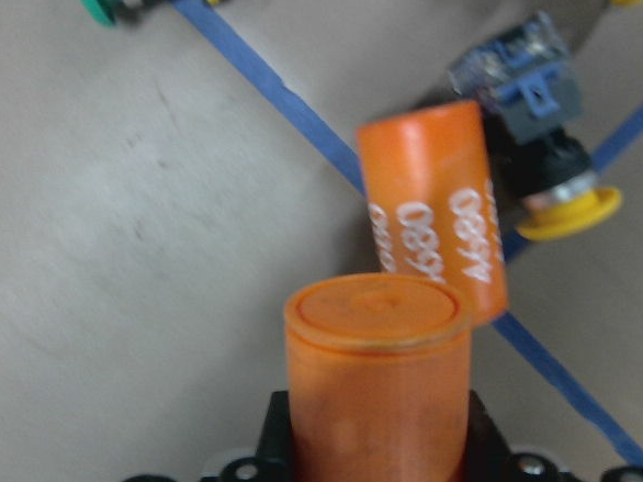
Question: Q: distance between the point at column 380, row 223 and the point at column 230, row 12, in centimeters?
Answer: approx 10.1 centimeters

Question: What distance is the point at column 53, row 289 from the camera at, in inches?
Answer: Looks like 8.6 inches.

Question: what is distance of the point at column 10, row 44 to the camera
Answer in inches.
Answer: That's 7.8 inches.

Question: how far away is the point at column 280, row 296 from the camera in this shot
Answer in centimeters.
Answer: Somewhere near 22.4 centimeters.

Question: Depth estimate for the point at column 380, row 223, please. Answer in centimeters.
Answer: That's 18.8 centimeters.

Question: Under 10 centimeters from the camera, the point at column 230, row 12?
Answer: nope

